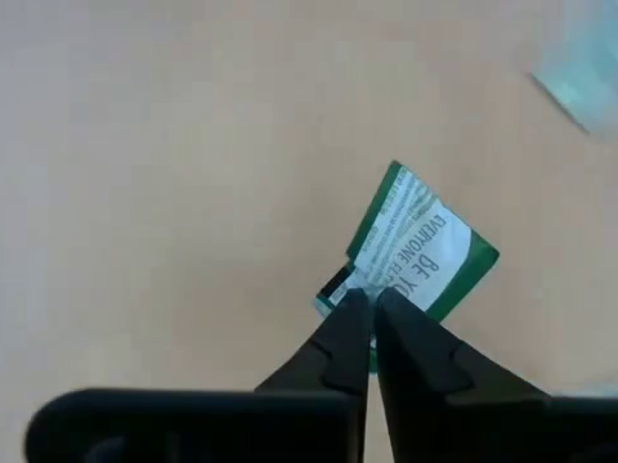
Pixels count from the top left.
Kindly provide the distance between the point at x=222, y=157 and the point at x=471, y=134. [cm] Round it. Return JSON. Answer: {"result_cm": 11}
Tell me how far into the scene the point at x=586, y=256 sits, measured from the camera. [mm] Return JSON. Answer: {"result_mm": 182}
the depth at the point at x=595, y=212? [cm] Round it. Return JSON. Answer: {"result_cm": 18}
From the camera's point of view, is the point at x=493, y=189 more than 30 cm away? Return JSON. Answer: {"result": false}
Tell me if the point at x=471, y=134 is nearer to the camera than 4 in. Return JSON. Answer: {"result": false}
